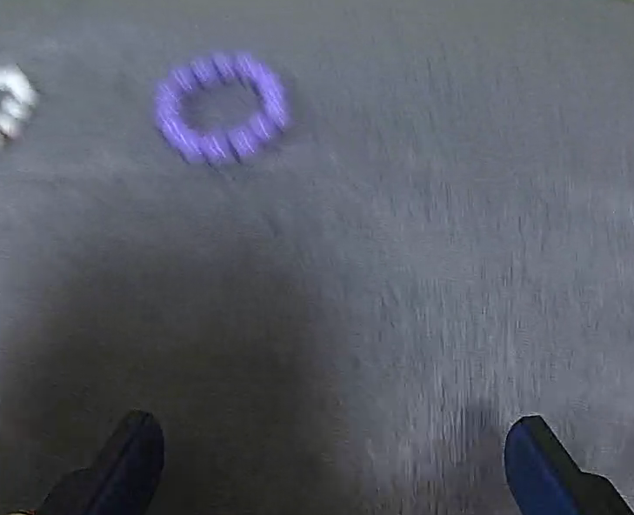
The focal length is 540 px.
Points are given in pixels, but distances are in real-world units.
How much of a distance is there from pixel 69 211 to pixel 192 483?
101 mm

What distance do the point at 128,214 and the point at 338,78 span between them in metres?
0.10

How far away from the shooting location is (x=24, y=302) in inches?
5.78

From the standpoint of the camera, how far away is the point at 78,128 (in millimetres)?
193

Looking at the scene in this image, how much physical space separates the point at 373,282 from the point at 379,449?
0.159 feet

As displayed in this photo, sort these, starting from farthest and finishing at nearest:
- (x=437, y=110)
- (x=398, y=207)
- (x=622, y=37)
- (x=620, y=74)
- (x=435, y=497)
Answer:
(x=622, y=37) > (x=620, y=74) > (x=437, y=110) > (x=398, y=207) > (x=435, y=497)

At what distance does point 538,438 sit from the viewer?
96 mm

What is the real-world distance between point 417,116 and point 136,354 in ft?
0.43

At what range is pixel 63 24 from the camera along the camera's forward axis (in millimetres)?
245

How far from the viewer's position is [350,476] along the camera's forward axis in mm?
120

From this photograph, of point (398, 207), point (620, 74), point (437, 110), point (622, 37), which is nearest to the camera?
point (398, 207)

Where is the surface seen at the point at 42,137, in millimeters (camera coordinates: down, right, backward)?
(-49, -110, -191)

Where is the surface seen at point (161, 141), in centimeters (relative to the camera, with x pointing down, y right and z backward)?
(-4.2, -5.7, -18.6)

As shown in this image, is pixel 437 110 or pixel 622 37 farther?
pixel 622 37

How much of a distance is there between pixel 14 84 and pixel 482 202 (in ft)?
0.67

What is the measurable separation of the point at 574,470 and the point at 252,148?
13.9cm

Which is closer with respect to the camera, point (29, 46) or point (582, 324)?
point (582, 324)

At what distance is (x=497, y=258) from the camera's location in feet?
0.52

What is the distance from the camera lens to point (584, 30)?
25.1 cm

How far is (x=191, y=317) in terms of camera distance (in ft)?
0.47

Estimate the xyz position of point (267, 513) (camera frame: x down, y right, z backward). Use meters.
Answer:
(0.059, -0.012, -0.114)

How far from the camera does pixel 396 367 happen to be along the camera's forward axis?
5.38 inches

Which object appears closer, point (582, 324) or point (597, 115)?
point (582, 324)
